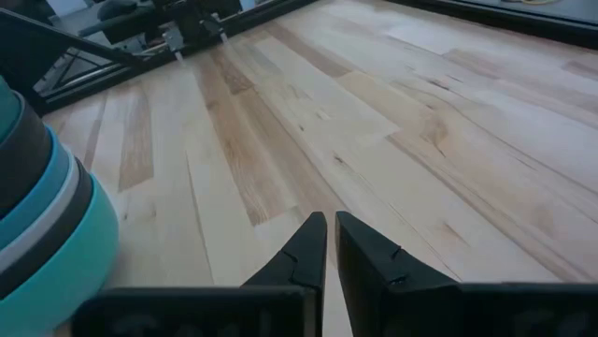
How far into the scene is point 301,170, counting from the camera?
A) 0.306 meters
B) 0.627 meters
Answer:
A
Determine whether point 136,83 is located at a distance greater than 0.3 meters from the camera.
A) Yes
B) No
Answer:
A
Point 177,80 is how far from the camera?
A) 0.577 meters
B) 0.289 meters
Answer:
A
How far does point 154,55 lie from the point of view of this shot?
A) 0.652 meters
B) 0.350 meters
C) 1.213 meters
D) 2.258 meters
Answer:
A
Out of point 256,31 and point 355,274, which is closer in?
A) point 256,31
B) point 355,274
Answer:
B
I'd like the distance from the camera to point 464,224.
A) 0.462 meters
B) 0.219 meters
Answer:
B
